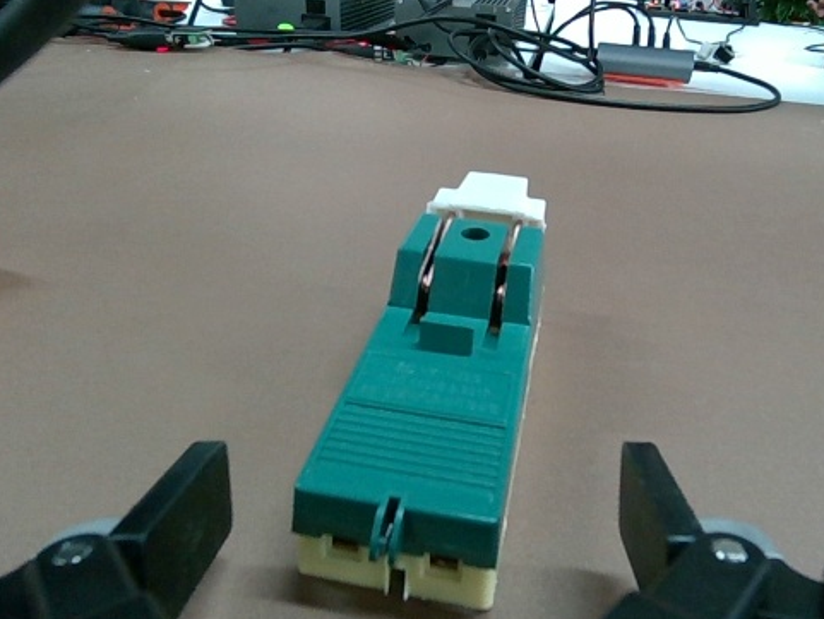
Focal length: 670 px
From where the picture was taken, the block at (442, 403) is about 15.9 centimetres away.
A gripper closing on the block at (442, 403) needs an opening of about 4.4 centimetres.
